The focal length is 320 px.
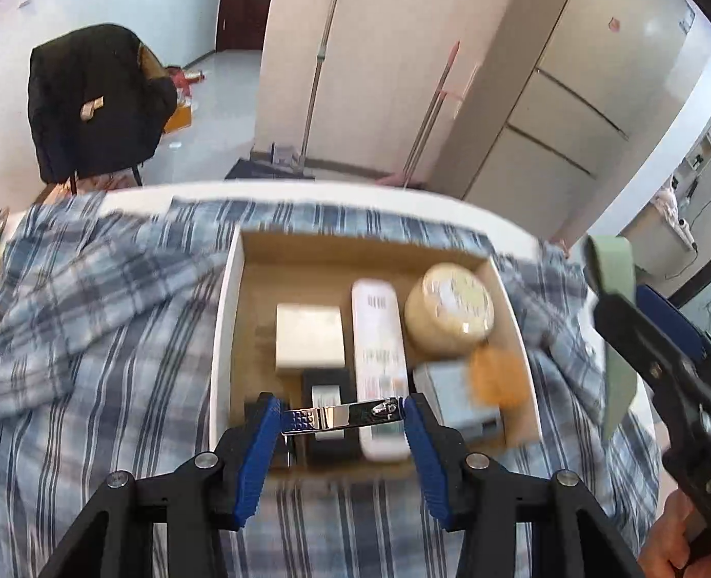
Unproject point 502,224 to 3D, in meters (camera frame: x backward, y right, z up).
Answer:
(-0.430, 0.219, 0.099)

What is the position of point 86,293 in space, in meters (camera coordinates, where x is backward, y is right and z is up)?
(-0.199, -0.231, 0.003)

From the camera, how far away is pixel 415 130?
138.8cm

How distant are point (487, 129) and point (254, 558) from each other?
133.1 cm

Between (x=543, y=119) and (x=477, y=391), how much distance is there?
1.08 meters

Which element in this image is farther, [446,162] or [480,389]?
[446,162]

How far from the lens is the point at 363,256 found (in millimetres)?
281

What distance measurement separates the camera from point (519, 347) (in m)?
0.24

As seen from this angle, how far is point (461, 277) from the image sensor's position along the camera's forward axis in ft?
0.84

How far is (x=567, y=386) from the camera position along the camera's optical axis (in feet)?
0.85

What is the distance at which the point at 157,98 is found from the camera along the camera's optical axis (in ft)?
2.79

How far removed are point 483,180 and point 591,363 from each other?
3.225ft

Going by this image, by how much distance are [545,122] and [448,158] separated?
1.915 feet

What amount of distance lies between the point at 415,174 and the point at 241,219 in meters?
1.49

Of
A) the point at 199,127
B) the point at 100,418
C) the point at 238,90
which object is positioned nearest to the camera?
the point at 100,418

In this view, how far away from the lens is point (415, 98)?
4.109ft

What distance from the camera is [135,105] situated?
0.81 m

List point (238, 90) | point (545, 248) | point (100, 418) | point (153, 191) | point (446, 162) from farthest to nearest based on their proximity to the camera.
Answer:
point (238, 90) > point (446, 162) > point (545, 248) > point (153, 191) > point (100, 418)

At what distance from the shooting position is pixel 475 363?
0.22 m

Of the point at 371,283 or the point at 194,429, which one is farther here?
the point at 371,283

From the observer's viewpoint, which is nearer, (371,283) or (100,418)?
(100,418)

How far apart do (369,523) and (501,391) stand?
13.6 cm

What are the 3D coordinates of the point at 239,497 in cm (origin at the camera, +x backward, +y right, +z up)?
(-6.0, -2.8, -4.9)
